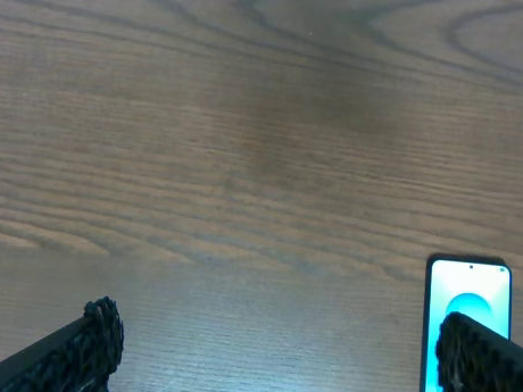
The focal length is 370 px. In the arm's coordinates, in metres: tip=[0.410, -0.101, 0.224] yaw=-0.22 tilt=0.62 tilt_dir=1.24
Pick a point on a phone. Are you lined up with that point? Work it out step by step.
Phone: at (486, 289)
Going straight down, the gripper lands at: (256, 286)
Error right in the picture ≈ 0.201 m
Error up in the picture ≈ -0.002 m
Picture right, in the arm's axes = (cos(yaw), sin(yaw)) = (cos(-0.22), sin(-0.22)) = (0.976, -0.218)
Picture up, in the arm's axes = (-sin(yaw), cos(yaw)) = (0.218, 0.976)
Move = error right * picture right + error up * picture up = 0.201 * (0.976, -0.218) + (-0.002) * (0.218, 0.976) = (0.196, -0.046) m
Target = tip + move = (0.410, -0.101) + (0.196, -0.046) = (0.606, -0.147) m
Distance to move = sqrt(0.196^2 + (-0.046)^2) = 0.201 m
Lined up (within 0.02 m)? 0.201 >= 0.02, so no
